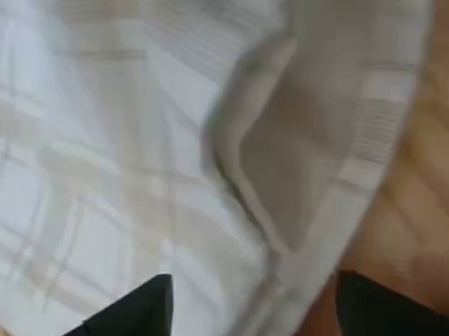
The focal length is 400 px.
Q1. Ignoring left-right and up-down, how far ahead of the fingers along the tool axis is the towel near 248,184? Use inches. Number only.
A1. 2.1

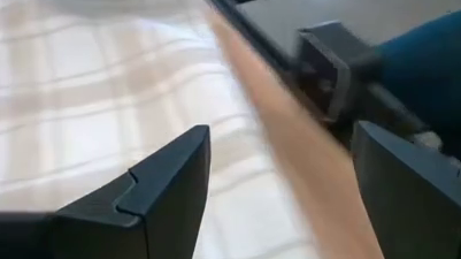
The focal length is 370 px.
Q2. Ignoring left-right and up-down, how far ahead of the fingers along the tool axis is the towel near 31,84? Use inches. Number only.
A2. 5.3

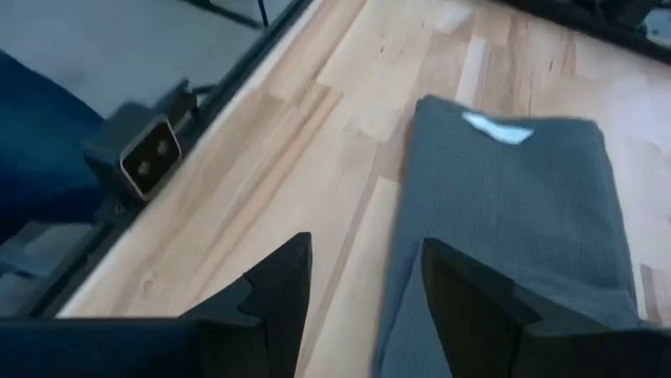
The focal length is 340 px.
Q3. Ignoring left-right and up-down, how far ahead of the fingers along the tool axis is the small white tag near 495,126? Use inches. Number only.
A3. 7.9

